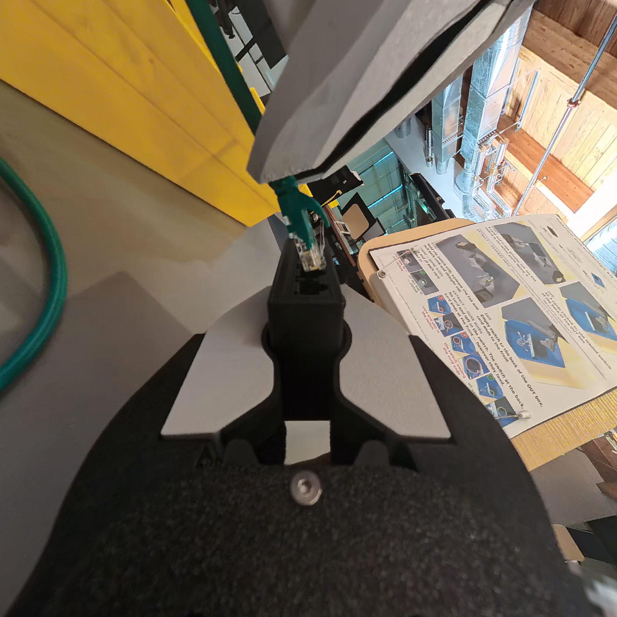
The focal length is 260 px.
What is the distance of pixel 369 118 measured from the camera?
0.282 ft

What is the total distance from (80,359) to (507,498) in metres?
0.157

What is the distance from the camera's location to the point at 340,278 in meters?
2.676

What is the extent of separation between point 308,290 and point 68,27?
0.650ft

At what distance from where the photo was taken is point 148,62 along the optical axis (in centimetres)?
16.3

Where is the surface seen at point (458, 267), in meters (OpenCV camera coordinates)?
(0.224, -0.062, 0.388)

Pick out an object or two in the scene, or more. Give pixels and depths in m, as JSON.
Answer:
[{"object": "printed instruction sheet", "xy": [500, 300], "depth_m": 0.367}]

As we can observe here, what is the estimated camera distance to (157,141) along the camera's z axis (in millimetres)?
213

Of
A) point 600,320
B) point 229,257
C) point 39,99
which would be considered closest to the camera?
point 39,99

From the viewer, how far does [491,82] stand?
2.885 metres

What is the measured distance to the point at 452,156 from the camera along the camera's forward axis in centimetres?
481.1

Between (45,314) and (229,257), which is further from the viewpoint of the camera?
(229,257)

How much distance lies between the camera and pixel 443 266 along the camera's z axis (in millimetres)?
387

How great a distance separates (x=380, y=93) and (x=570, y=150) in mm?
4785

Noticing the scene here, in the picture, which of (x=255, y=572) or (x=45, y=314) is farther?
(x=45, y=314)

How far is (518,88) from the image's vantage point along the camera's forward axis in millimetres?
3366

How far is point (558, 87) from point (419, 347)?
461.3cm

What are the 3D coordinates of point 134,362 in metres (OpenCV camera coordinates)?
(-0.092, 0.028, 0.137)
